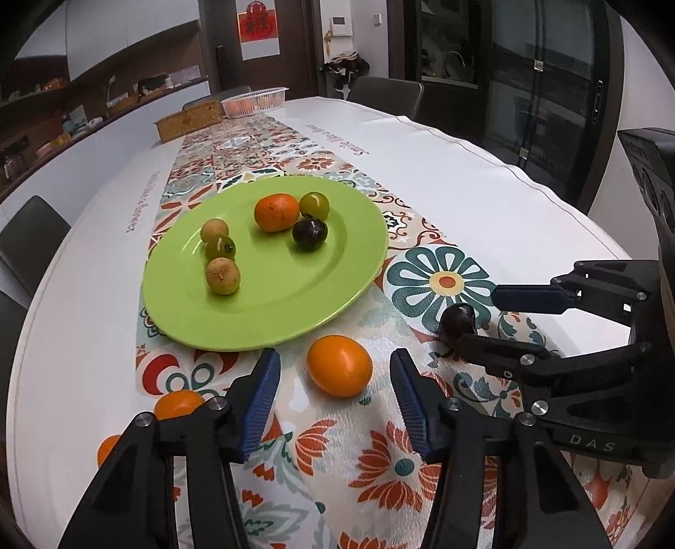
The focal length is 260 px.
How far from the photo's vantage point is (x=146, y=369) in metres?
0.147

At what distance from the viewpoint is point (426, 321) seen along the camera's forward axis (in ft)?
0.556

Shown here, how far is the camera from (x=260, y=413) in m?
0.084

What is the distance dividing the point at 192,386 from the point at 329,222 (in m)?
0.179

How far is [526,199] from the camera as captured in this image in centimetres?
29.7

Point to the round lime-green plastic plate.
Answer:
[270,304]

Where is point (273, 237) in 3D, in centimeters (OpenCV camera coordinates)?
(-5.8, -3.4, 23.2)

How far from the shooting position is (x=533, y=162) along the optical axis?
0.961m

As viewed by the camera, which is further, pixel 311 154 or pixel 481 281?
pixel 311 154

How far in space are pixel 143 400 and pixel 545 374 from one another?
230mm

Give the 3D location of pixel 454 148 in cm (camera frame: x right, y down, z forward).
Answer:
(22.6, -24.7, 43.1)

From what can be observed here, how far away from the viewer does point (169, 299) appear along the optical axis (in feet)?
0.565

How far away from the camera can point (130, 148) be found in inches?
49.54

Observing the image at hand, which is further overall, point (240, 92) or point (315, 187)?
point (240, 92)

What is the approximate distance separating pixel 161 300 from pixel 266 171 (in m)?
0.259

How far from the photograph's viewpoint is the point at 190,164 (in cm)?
44.9

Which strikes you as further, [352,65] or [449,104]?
[449,104]

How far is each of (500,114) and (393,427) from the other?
1.526m
